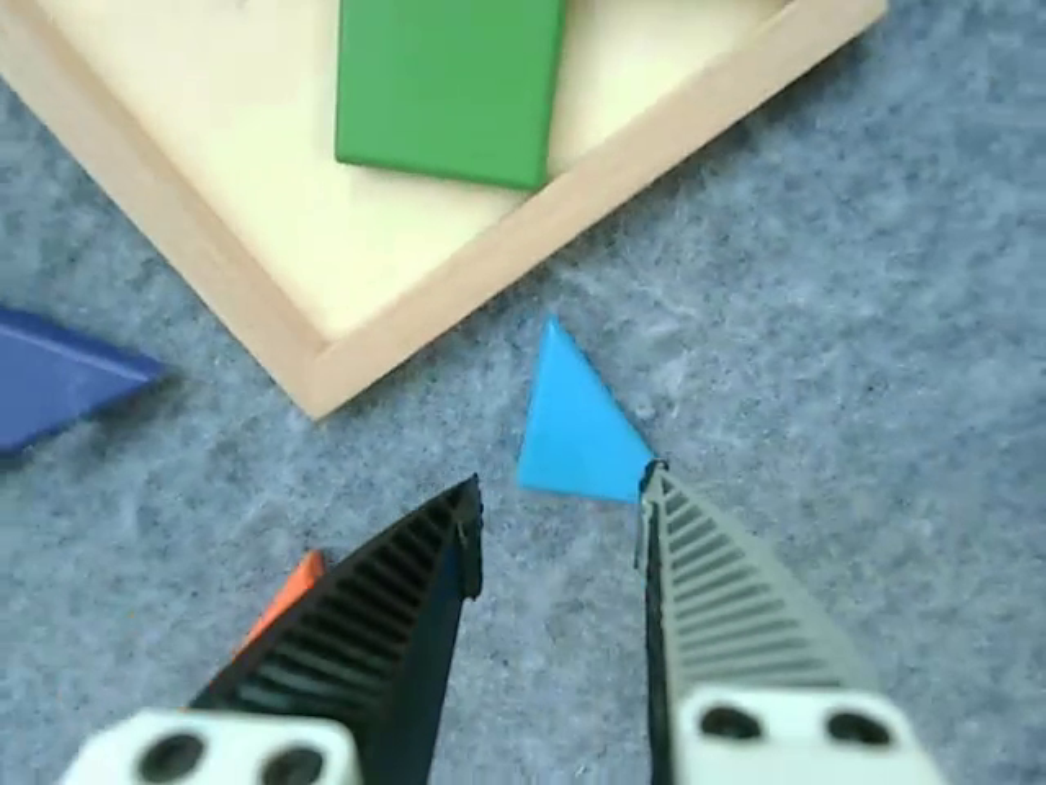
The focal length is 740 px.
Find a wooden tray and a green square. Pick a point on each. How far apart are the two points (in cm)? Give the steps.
Wooden tray: pixel (193, 105), depth: about 13.2 cm
Green square: pixel (445, 80), depth: about 12.0 cm
Offset across the image: about 4.6 cm
Depth offset = 13.2 - 12.0 = 1.2 cm
Total distance = sqrt(offset across the image^2 + depth offset^2) = sqrt(4.6^2 + 1.2^2) = 4.8 cm
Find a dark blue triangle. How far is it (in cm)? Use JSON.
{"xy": [59, 375], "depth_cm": 14.3}
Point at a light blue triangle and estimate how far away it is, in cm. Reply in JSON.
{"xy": [582, 448], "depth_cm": 14.5}
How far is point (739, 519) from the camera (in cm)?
15.6
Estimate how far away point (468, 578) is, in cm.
11.9
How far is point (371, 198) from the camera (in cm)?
13.6
